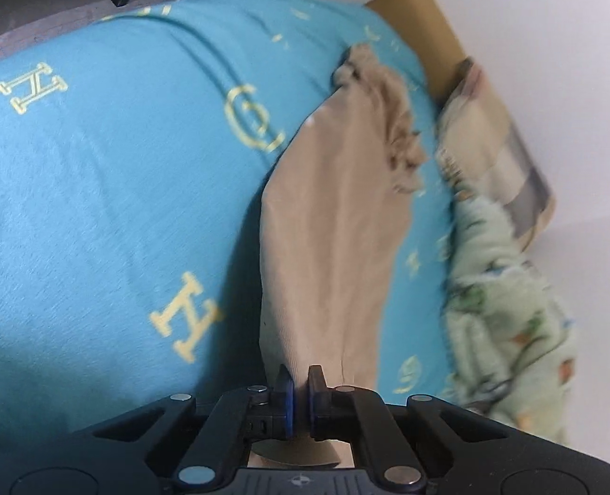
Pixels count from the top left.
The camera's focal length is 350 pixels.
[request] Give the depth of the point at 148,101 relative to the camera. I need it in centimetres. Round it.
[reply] 24 centimetres
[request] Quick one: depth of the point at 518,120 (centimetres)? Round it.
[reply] 113 centimetres
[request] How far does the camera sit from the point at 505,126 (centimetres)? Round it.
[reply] 103 centimetres
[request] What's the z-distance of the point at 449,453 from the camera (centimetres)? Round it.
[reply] 6 centimetres
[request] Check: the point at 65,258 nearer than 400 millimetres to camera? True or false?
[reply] True
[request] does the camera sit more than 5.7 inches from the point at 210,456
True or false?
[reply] False
